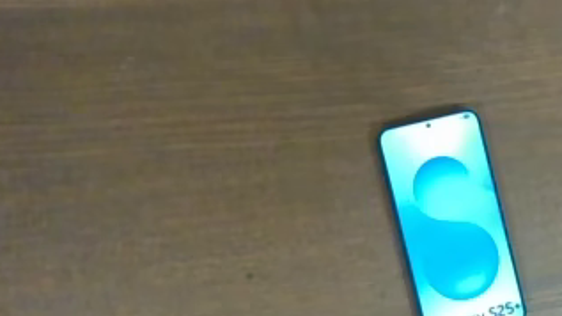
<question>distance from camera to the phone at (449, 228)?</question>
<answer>389 millimetres</answer>
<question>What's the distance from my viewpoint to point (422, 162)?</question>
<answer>394 millimetres</answer>
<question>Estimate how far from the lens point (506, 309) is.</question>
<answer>381 millimetres</answer>
